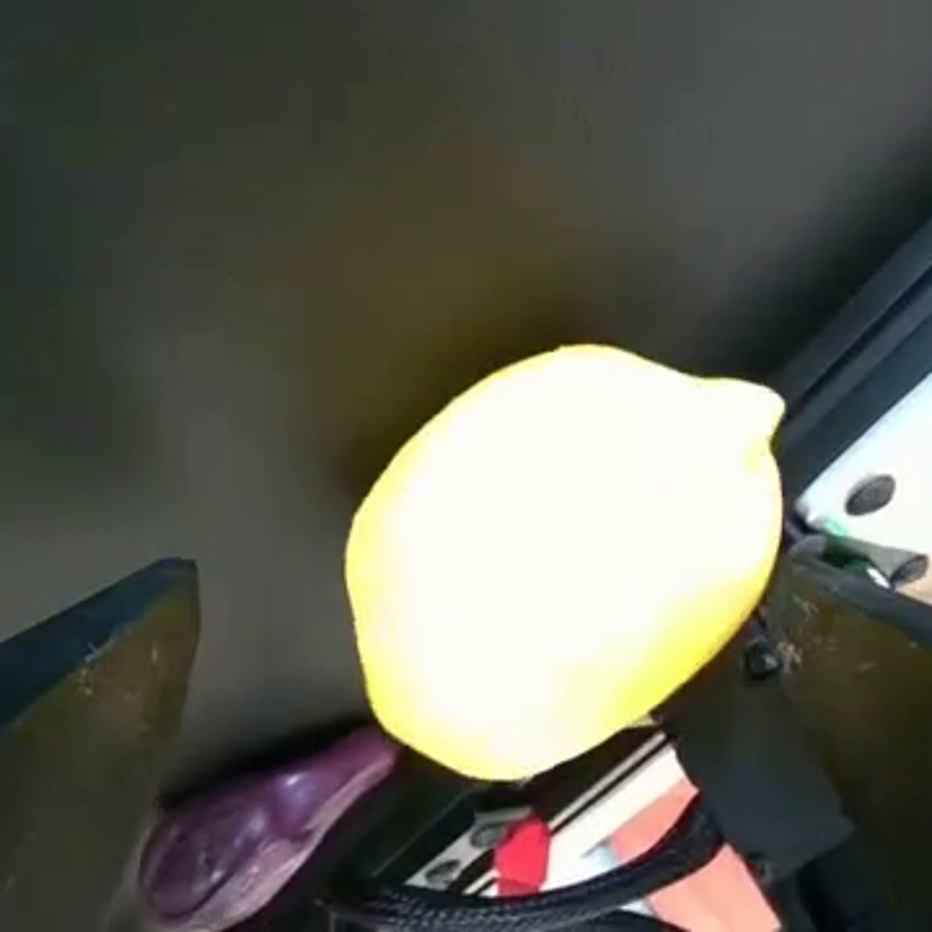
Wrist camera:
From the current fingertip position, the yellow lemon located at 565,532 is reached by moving 0.6 centimeters to the right, 1.3 centimeters up and 0.4 centimeters back.
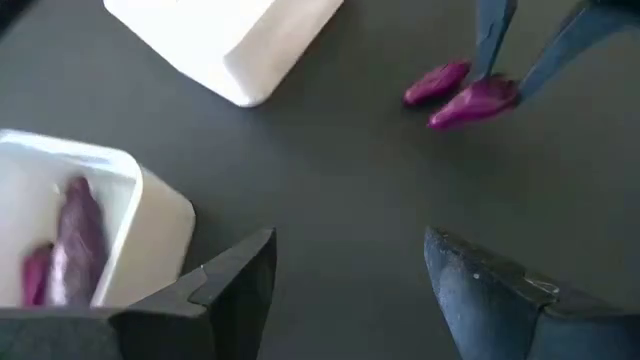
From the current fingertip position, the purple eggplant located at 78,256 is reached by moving 19.5 centimeters to the left, 7.9 centimeters down and 11.2 centimeters forward.
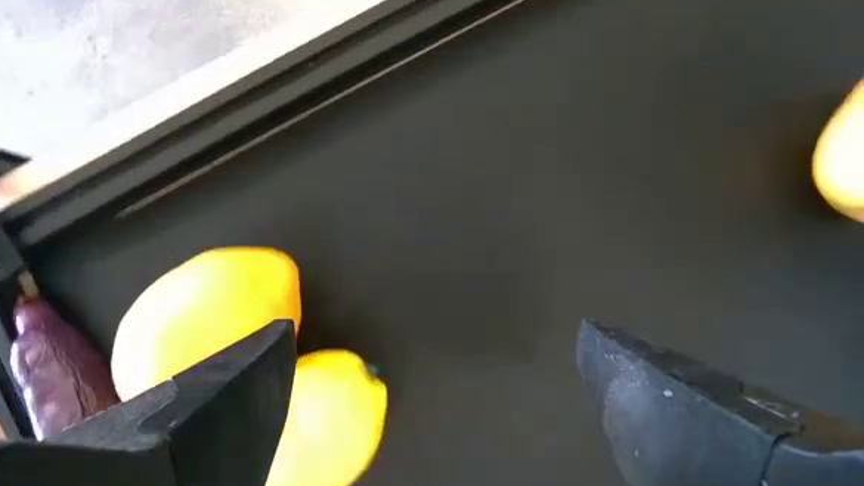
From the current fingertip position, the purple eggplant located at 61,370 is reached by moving 14.5 centimeters to the left, 5.3 centimeters down and 6.7 centimeters forward.
